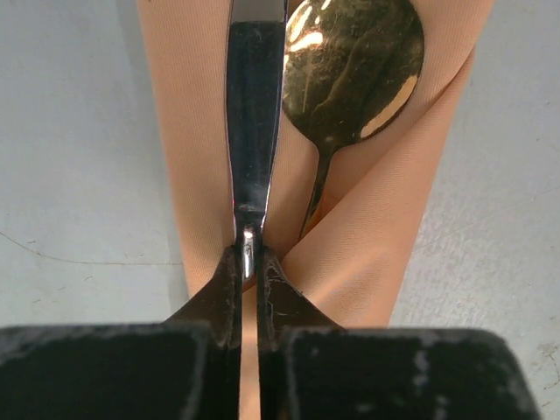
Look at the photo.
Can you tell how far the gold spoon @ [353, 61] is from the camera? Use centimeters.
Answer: It's about 11.0 centimeters away.
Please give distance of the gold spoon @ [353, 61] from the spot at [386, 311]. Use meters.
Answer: roughly 0.099 meters
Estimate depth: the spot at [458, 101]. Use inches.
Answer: The spot at [458, 101] sits about 4.6 inches away.
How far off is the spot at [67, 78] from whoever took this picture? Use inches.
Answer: 4.7 inches or so.
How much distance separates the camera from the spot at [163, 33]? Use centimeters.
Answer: The spot at [163, 33] sits about 10.6 centimeters away.
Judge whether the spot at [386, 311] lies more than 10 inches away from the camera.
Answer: no
